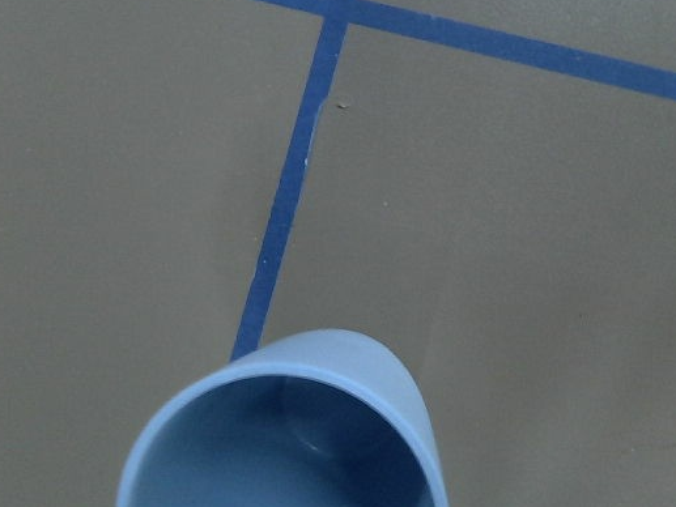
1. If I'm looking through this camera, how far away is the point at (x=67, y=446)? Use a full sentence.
From the lens, the point at (x=67, y=446) is about 26.8 cm away.
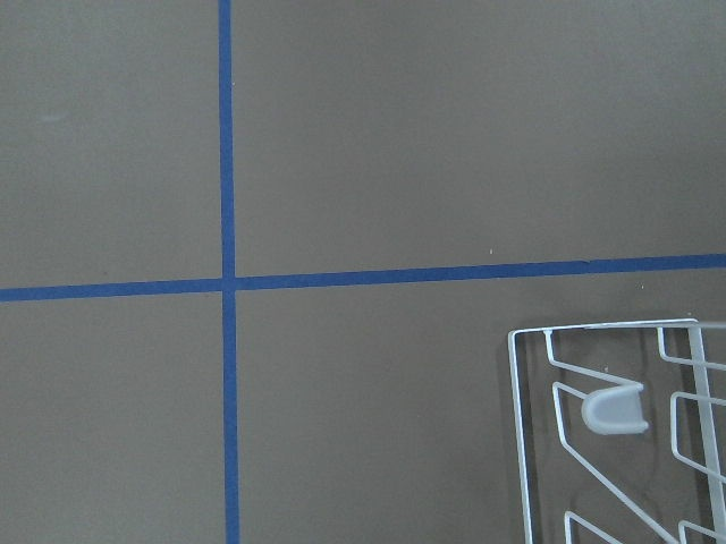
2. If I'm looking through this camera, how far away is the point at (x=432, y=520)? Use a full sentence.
From the lens, the point at (x=432, y=520) is about 37.5 cm away.
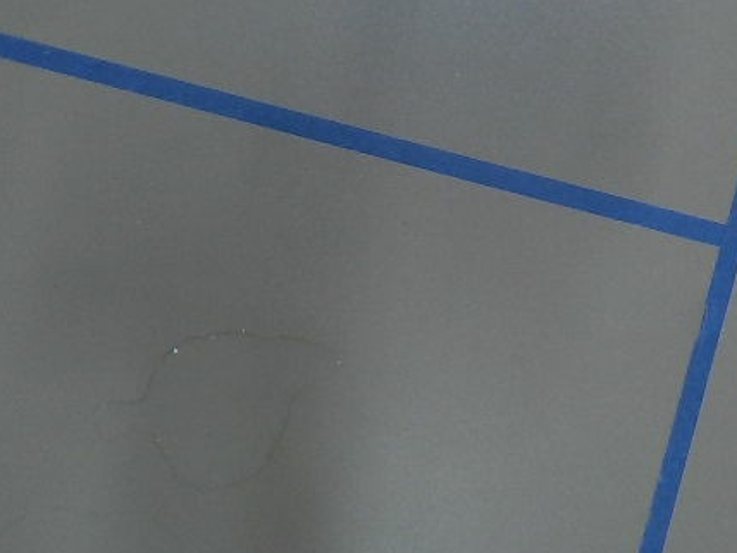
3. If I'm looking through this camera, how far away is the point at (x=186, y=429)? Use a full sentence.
From the lens, the point at (x=186, y=429) is about 34.8 cm away.
